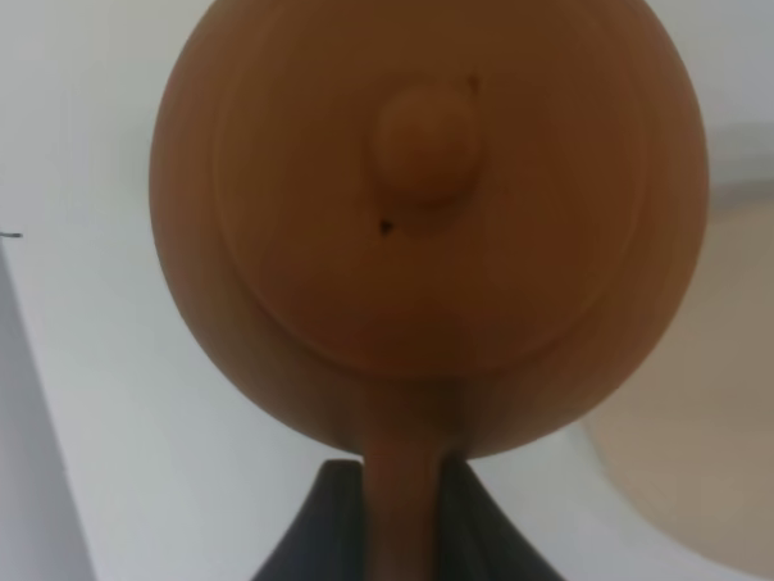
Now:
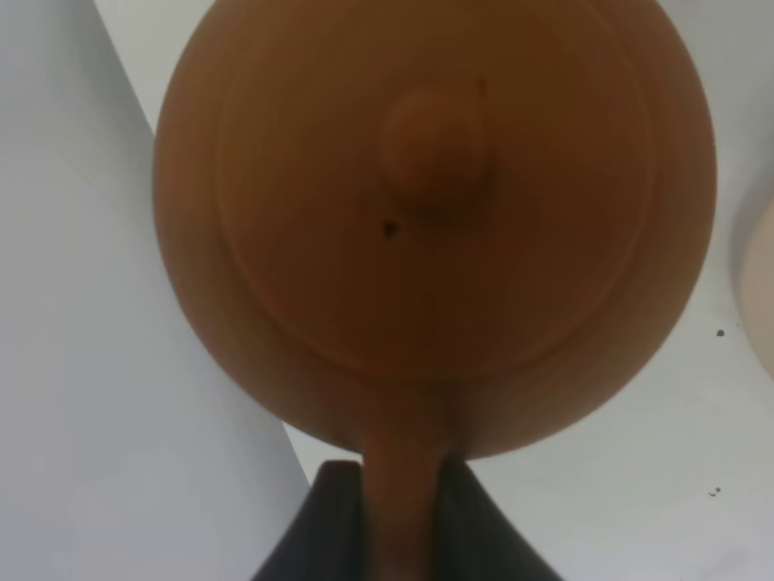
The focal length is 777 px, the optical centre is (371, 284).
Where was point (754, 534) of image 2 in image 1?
out of view
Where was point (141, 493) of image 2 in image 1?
out of view
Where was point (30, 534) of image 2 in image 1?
out of view
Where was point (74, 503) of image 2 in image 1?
out of view
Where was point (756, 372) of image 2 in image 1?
[583, 462]
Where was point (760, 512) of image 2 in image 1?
out of view
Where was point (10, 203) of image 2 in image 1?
out of view
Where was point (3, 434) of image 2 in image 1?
out of view
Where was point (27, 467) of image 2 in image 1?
out of view
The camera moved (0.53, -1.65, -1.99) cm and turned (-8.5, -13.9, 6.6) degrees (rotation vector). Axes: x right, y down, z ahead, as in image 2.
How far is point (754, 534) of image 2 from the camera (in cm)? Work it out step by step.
In image 1: out of view, so can't triangulate
Depth by eye ≈ 24.2 cm
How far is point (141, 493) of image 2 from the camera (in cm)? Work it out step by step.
In image 1: out of view, so can't triangulate
Depth by eye ≈ 32.4 cm
